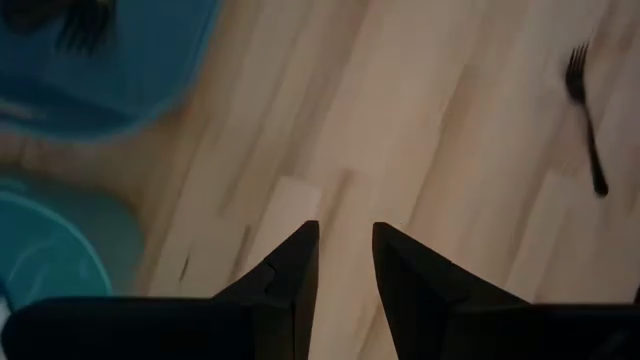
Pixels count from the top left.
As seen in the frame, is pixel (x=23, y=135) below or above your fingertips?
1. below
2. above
2
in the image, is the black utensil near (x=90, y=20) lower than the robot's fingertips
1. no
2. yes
1
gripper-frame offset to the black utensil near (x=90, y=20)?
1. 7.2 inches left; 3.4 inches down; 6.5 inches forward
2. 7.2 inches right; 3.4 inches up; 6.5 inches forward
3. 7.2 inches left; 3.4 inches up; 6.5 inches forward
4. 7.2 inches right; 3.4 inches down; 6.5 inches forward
3
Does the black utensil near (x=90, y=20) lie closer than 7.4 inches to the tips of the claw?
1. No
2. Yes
1
